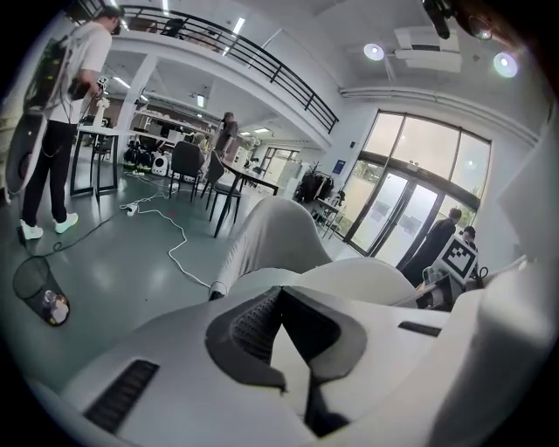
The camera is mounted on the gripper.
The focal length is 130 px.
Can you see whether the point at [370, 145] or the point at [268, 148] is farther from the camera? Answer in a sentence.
It's the point at [268, 148].
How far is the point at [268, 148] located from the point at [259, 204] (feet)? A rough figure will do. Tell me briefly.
Best guess: 19 feet.
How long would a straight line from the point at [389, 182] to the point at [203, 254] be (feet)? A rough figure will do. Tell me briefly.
14 feet or so.
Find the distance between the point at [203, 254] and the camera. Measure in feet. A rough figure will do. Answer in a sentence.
The depth is 3 feet.
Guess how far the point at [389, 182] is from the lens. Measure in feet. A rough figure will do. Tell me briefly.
About 9 feet.
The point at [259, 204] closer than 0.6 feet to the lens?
no
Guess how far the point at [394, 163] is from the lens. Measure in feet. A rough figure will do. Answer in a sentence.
It's roughly 9 feet from the lens.
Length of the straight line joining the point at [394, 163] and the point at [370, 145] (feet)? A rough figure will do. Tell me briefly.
About 3 feet, straight-line.
